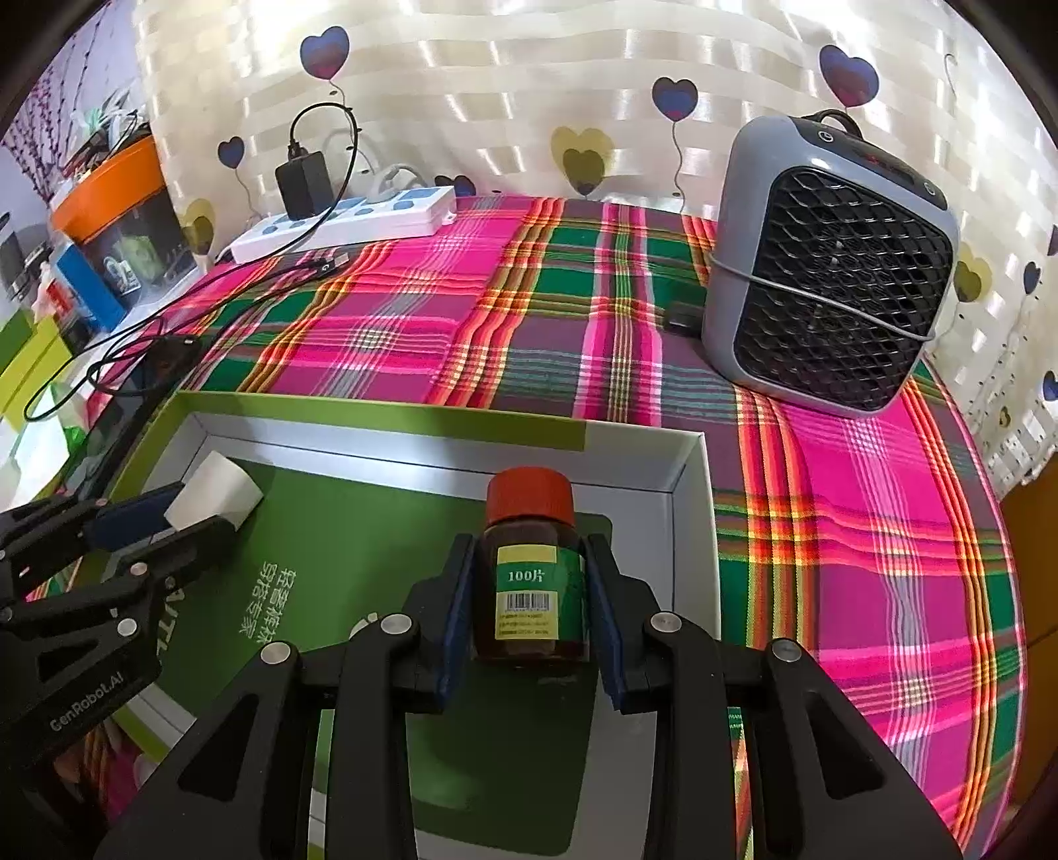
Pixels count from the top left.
- Down or up: in the picture, where is the grey fan heater compared with the bottle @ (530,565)?
= up
- For the bottle, the stationary target, which direction must the grey fan heater be moved horizontally in the image?
= left
- Is a finger opening of 2 inches too small for the bottle?
= No
